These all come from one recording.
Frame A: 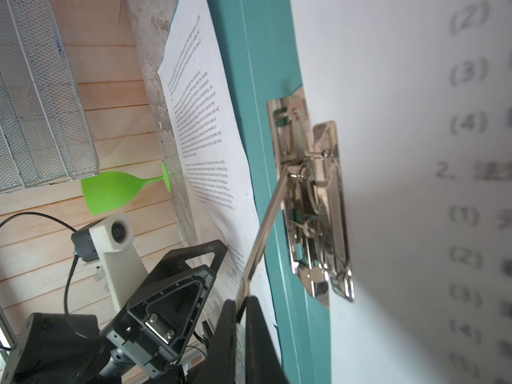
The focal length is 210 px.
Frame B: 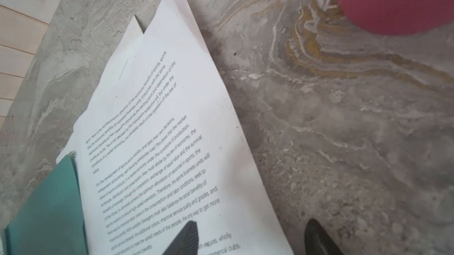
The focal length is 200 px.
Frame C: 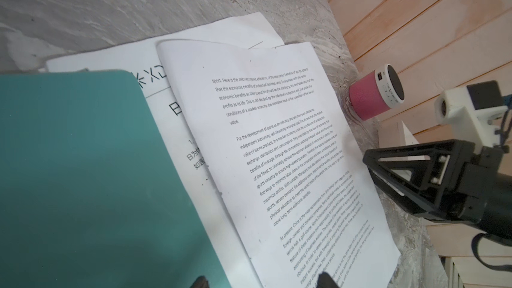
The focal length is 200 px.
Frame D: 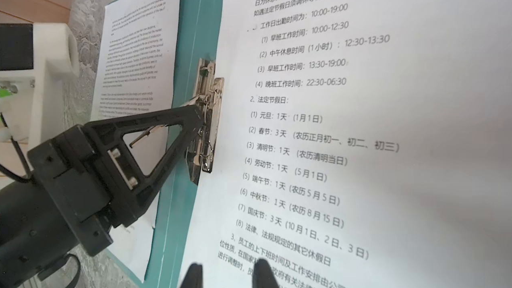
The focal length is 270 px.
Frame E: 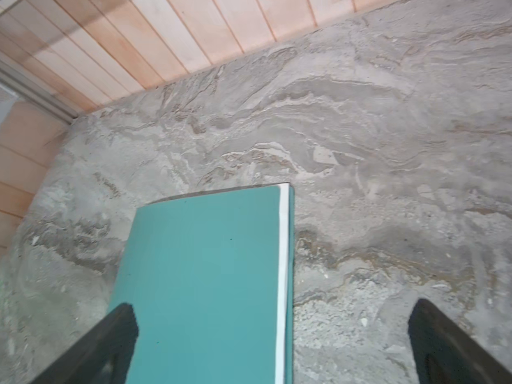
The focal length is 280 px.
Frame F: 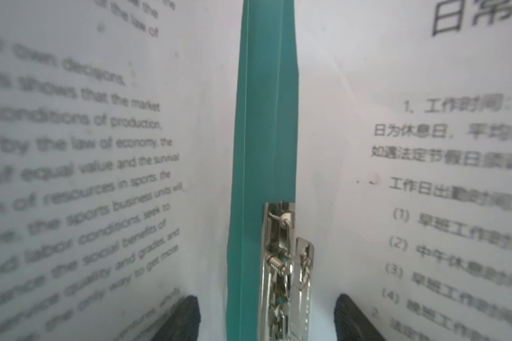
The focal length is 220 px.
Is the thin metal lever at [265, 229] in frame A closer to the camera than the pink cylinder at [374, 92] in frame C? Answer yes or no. yes
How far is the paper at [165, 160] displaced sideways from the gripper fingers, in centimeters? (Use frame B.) left 6.3 centimeters
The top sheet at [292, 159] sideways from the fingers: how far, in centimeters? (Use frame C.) right 3.1 centimeters
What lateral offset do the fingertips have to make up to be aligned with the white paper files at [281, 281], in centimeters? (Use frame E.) right 1.7 centimeters
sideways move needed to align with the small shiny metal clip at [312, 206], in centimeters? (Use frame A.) right 3.3 centimeters
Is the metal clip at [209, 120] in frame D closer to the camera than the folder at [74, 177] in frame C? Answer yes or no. no
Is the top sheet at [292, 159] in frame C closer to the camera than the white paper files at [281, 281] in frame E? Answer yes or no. yes
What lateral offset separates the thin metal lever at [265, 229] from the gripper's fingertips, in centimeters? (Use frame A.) right 1.4 centimeters
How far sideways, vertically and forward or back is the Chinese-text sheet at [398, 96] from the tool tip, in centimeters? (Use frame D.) right 8.4 centimeters, up 4.1 centimeters and forward 5.6 centimeters
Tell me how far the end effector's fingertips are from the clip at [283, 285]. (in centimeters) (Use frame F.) 2.6 centimeters
